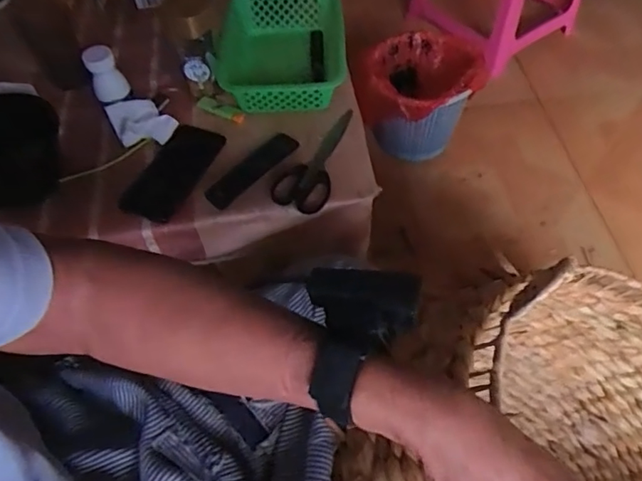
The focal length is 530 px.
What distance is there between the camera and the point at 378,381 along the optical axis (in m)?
0.292

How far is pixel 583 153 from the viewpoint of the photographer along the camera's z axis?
1.232 m

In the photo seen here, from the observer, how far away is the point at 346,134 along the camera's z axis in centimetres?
76.0

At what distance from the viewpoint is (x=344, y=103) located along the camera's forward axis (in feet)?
2.559

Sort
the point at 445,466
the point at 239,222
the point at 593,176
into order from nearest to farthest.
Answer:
1. the point at 445,466
2. the point at 239,222
3. the point at 593,176

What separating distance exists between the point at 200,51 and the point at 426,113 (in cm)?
50.7

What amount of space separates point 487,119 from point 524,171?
178mm

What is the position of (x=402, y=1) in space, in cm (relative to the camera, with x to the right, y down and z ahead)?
(27.0, -79.3, 174.9)

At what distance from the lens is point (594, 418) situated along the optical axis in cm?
75.4

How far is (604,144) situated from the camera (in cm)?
127.5

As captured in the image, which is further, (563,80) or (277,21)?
(563,80)

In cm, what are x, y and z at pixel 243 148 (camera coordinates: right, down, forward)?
(-10.8, -12.9, 73.7)

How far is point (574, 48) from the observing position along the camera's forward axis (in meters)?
1.458

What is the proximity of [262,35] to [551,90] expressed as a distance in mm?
837

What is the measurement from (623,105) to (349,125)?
943mm

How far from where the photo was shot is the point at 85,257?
339 mm

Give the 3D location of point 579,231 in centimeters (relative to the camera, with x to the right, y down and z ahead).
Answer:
(55.8, -1.9, 113.9)

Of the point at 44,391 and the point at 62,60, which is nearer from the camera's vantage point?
the point at 44,391

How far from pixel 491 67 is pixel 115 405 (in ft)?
4.215

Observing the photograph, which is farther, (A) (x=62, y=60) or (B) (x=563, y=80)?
(B) (x=563, y=80)

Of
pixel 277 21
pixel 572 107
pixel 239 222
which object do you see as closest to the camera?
pixel 239 222

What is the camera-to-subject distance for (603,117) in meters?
1.330

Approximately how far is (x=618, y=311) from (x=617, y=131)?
0.855 metres
